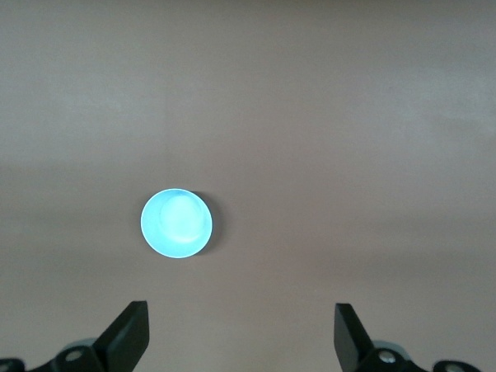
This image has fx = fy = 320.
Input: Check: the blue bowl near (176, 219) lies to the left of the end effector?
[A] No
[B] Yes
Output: B
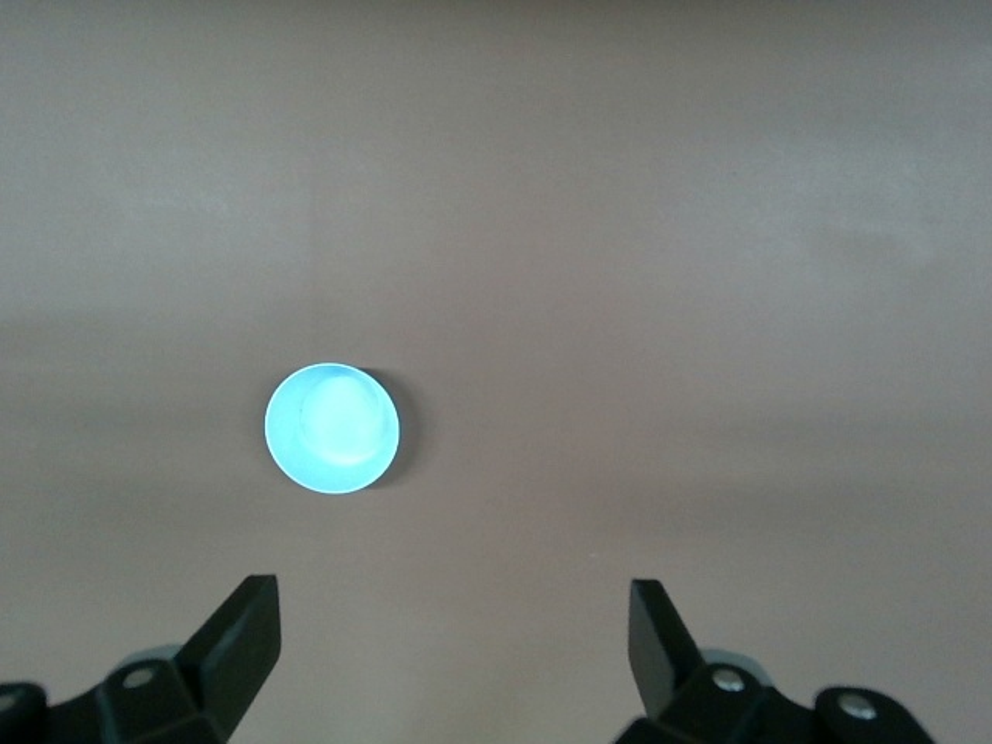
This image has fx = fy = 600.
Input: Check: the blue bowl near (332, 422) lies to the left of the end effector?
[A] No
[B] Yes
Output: B
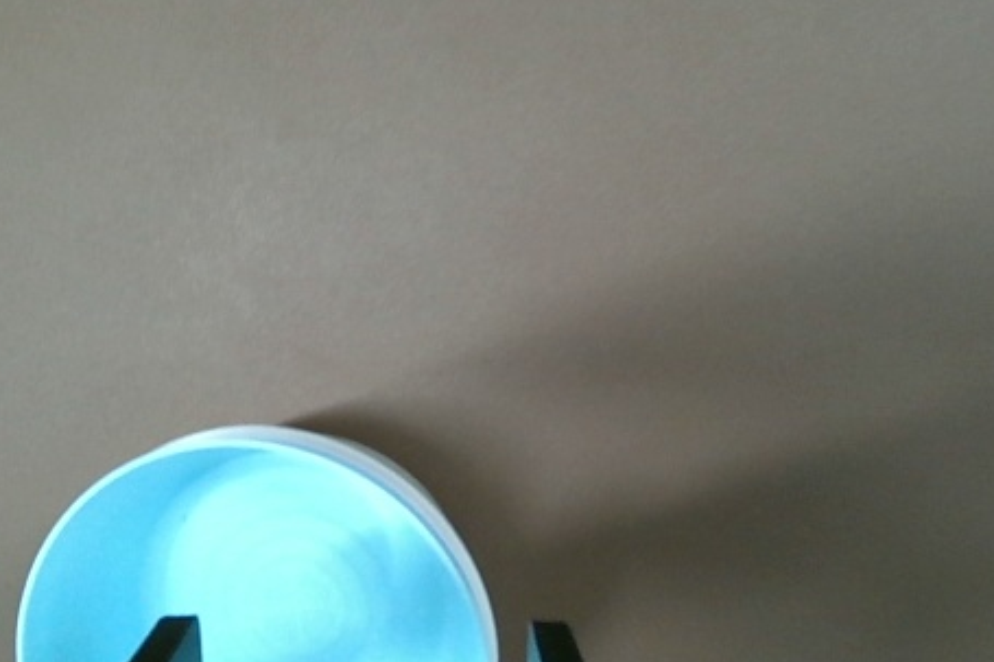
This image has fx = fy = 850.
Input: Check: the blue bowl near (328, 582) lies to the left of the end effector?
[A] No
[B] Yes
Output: B
